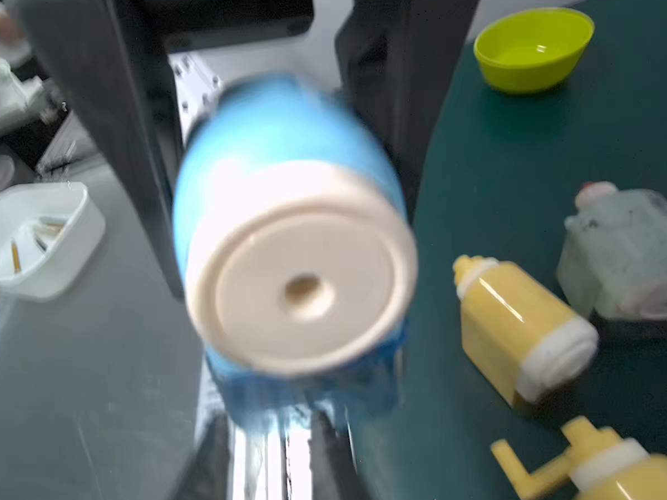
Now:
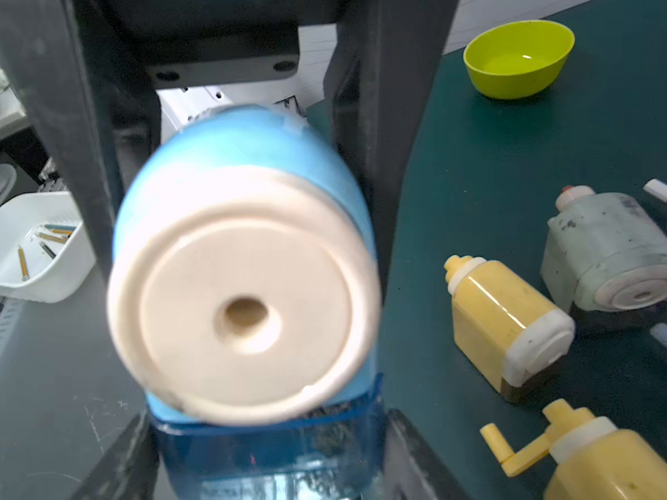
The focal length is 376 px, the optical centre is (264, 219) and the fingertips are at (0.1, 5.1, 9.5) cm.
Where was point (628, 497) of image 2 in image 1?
out of view
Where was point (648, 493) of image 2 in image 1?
out of view
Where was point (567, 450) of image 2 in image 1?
[591, 476]
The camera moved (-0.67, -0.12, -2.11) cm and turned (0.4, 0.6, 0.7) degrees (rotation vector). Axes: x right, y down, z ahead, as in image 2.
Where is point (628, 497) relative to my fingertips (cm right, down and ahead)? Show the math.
Match in image 1: out of view, so can't triangulate
Estimated depth ≈ 18.2 cm
Right of the camera ≈ 17.7 cm
Down from the camera ≈ 12.7 cm
From the fingertips = (right, down, depth) − fingertips = (17.7, 12.7, 18.2) − (0.1, 5.1, 9.5) = (17.6, 7.6, 8.7) cm
Between the fingers? no
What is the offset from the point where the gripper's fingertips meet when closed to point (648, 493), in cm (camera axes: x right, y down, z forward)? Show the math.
Match in image 1: out of view, so can't triangulate
Estimated depth ≈ 18.0 cm
Right of the camera ≈ 18.4 cm
Down from the camera ≈ 12.3 cm
From the fingertips = (right, down, depth) − fingertips = (18.4, 12.3, 18.0) − (0.1, 5.1, 9.5) = (18.3, 7.2, 8.5) cm
Between the fingers? no
